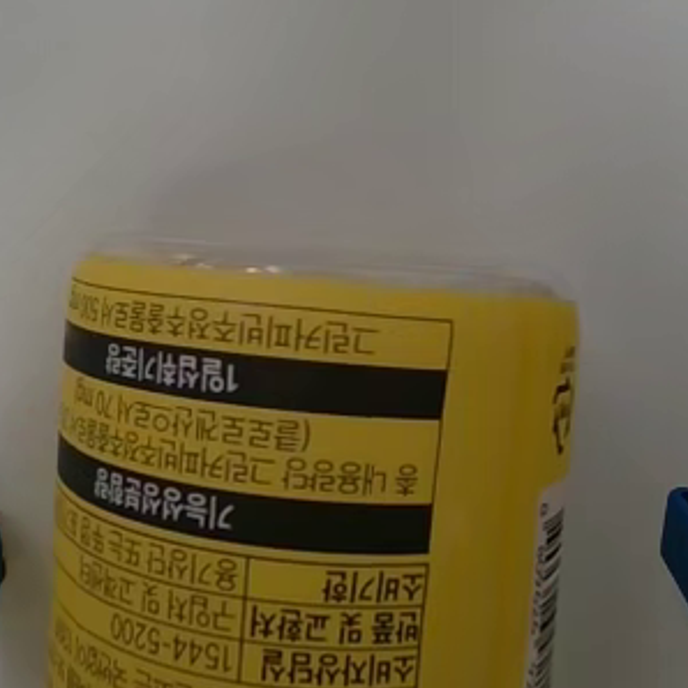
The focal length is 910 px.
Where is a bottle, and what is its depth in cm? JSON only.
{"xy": [303, 631], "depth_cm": 8.7}
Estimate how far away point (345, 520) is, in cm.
8.7
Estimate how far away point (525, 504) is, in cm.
9.5
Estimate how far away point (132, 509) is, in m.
0.091
